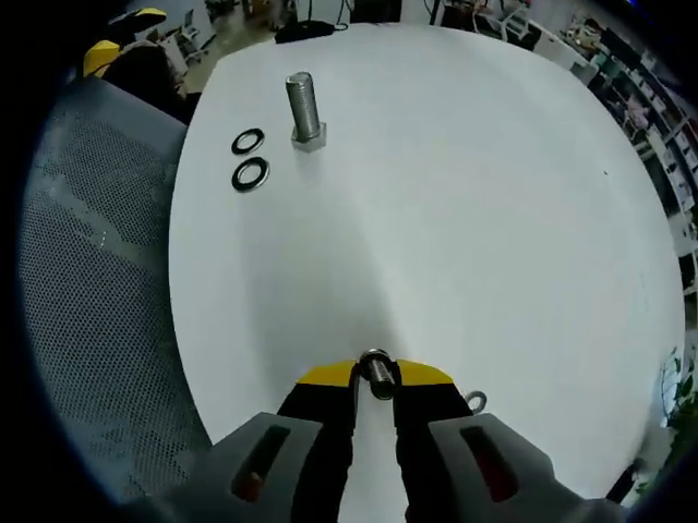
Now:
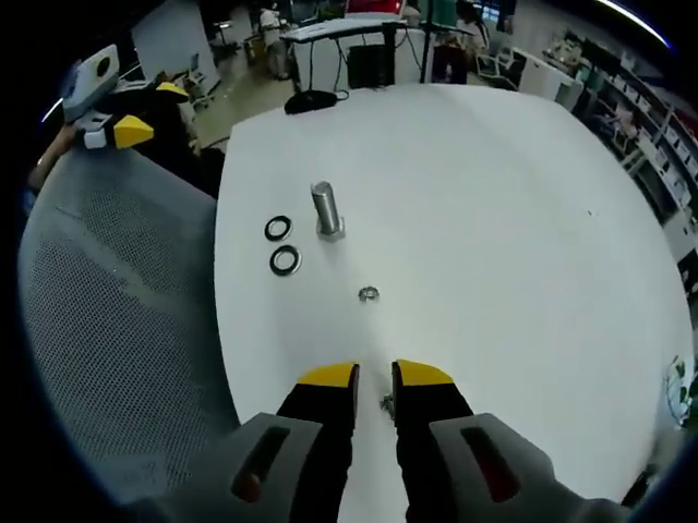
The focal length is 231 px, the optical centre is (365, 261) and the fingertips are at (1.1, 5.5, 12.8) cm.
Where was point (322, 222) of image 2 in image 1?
[298, 128]
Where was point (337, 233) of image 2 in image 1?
[316, 140]
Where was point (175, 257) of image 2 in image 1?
[141, 197]
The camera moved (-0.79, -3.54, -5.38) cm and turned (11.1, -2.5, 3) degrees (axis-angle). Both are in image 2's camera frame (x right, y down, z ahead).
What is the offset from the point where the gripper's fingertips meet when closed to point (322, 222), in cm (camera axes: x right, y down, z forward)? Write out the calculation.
In image 1: (298, 128)
Lens distortion: too large to triangulate
Depth by eye ≈ 23.3 cm
Right of the camera = (x − centre x) × depth / focal length = (322 − 365) × 23.3 / 231 = -4.3 cm
Down from the camera = (y − centre y) × depth / focal length = (222 − 261) × 23.3 / 231 = -3.9 cm
Offset = (right, down, depth) − fingertips = (-4.3, -3.9, 23.3) − (1.1, 5.5, 12.8) = (-5.4, -9.4, 10.5) cm
Between the fingers? no
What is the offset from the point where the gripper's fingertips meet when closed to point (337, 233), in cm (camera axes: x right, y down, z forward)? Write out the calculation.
In image 1: (316, 140)
Lens distortion: too large to triangulate
Depth by eye ≈ 24.5 cm
Right of the camera = (x − centre x) × depth / focal length = (337 − 365) × 24.5 / 231 = -3.0 cm
Down from the camera = (y − centre y) × depth / focal length = (233 − 261) × 24.5 / 231 = -3.0 cm
Offset = (right, down, depth) − fingertips = (-3.0, -3.0, 24.5) − (1.1, 5.5, 12.8) = (-4.1, -8.5, 11.7) cm
Between the fingers? no
